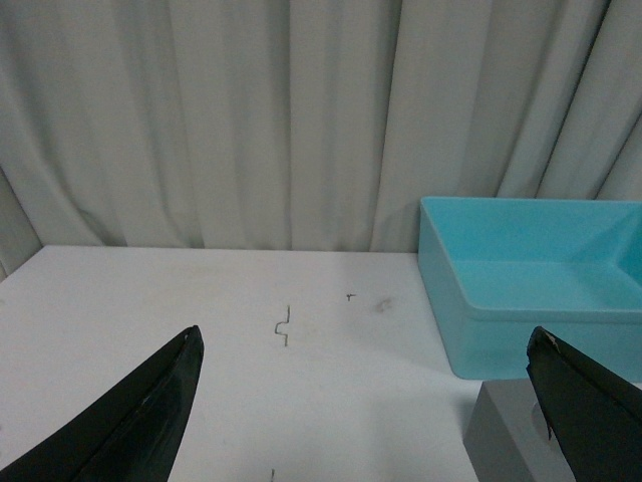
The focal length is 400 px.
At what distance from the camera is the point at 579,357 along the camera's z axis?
0.282 ft

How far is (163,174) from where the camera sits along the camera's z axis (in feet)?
1.793

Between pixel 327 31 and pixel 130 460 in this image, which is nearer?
pixel 130 460

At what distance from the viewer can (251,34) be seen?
1.447 feet

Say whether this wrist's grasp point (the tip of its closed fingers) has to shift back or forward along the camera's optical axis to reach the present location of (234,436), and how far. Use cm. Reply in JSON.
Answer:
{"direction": "forward", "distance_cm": 25.2}

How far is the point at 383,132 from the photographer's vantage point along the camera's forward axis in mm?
500

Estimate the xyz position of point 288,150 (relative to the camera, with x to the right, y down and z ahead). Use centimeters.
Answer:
(-4.1, -12.5, 51.8)

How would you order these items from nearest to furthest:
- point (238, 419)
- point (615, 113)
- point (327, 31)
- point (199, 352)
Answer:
1. point (199, 352)
2. point (238, 419)
3. point (327, 31)
4. point (615, 113)

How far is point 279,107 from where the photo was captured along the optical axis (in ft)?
1.598

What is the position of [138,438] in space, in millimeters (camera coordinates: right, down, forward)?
(-33, 35, 72)

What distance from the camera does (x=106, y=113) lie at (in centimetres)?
48.6

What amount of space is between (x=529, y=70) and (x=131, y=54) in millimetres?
460

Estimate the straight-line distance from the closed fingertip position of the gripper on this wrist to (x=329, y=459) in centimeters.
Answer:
28.3

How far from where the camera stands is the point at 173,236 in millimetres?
602

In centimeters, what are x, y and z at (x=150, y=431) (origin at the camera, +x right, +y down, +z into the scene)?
(-3.2, 3.5, 7.6)

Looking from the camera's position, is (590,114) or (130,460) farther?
(590,114)

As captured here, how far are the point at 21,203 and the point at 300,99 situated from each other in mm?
437

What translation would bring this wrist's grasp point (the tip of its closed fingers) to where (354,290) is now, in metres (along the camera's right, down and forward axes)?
(0.036, 0.037, 0.431)

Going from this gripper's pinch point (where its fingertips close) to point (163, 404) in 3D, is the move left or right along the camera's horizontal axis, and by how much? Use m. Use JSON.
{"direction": "left", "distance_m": 0.041}

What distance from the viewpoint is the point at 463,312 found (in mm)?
369

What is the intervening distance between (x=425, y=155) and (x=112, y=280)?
451mm

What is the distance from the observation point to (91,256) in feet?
1.960

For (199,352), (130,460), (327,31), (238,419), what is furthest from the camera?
(327,31)

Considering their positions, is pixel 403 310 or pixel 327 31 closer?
pixel 327 31

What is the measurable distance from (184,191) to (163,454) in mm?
521

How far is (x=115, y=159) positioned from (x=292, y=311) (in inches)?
12.01

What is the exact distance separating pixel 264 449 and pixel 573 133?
50.9 cm
